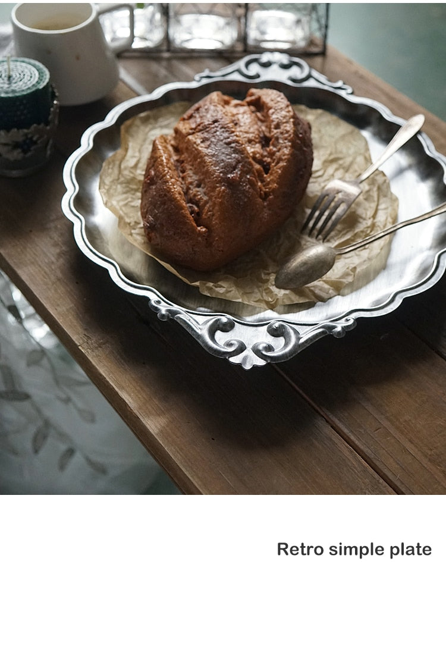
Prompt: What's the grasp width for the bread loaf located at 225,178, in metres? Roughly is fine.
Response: It's about 0.10 m across.

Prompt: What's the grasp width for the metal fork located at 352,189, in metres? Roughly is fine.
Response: It's about 0.02 m across.

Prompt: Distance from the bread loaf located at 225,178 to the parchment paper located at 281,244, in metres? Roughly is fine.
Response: Best guess: 0.07 m.

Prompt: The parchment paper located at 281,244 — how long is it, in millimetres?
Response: 226 mm end to end.

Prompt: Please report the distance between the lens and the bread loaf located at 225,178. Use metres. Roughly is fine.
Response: 0.76 m.

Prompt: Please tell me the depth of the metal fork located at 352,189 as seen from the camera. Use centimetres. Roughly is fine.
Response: Its depth is about 82 cm.

